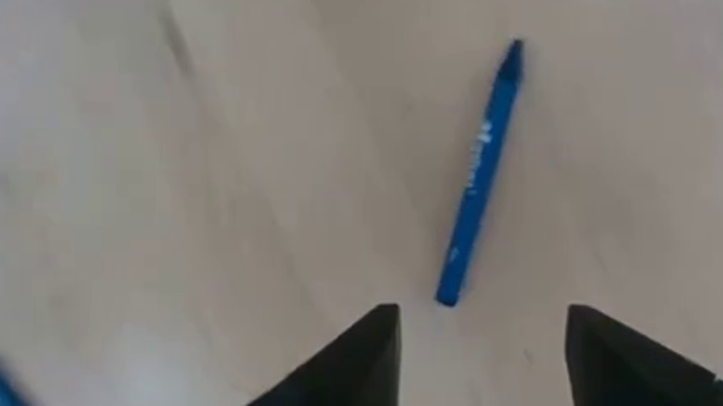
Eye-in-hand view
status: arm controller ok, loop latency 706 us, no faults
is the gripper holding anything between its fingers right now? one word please no
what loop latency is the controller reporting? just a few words 706 us
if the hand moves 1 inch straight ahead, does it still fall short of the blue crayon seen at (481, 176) yes
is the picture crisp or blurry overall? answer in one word blurry
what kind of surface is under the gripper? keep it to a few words a pale, wood-like surface
